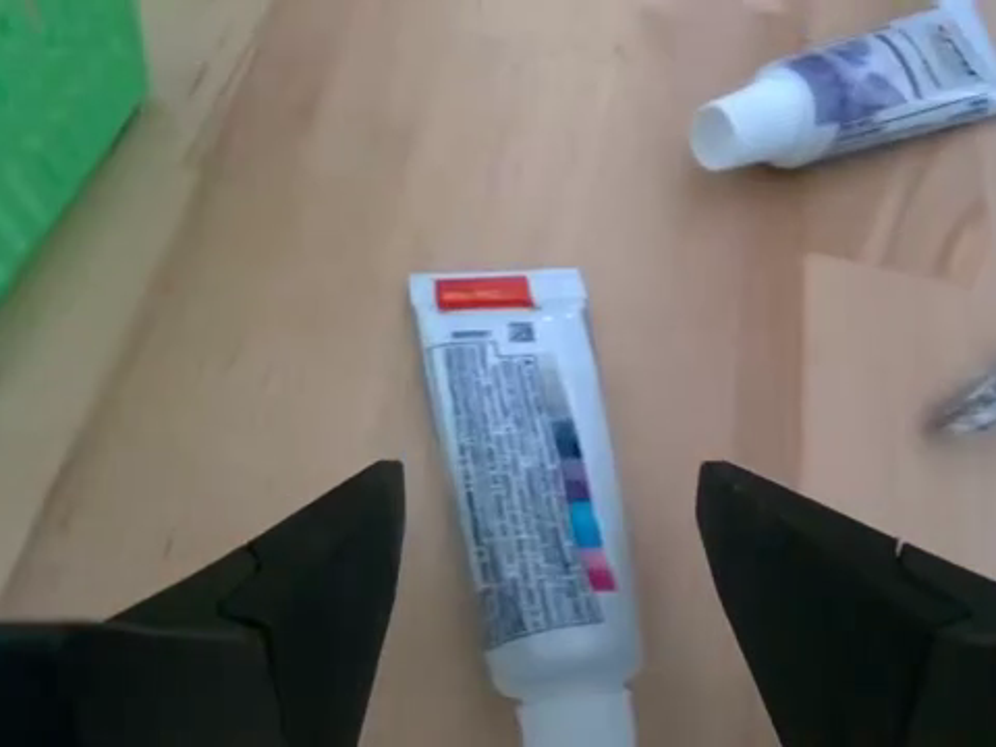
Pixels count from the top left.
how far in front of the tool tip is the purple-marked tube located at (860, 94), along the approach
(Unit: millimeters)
70 mm

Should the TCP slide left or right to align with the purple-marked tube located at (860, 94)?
Right

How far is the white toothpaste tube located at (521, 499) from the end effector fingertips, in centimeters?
0.9 cm

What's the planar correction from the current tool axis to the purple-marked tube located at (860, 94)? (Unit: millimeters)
73 mm right, 65 mm up

